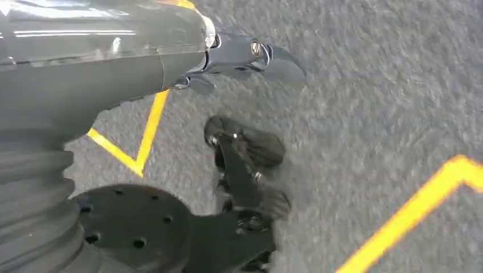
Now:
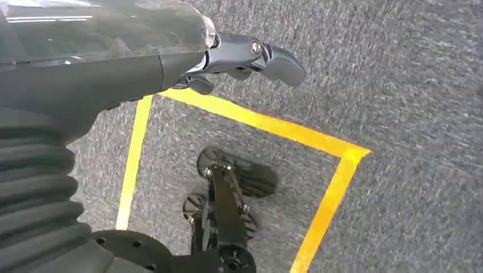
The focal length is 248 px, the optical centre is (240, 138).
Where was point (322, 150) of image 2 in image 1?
moved
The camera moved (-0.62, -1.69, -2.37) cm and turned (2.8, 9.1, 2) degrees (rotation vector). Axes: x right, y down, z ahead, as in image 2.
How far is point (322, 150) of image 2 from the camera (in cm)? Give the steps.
Match in image 1: it moved, so can't triangulate
Depth ~ 25.1 cm
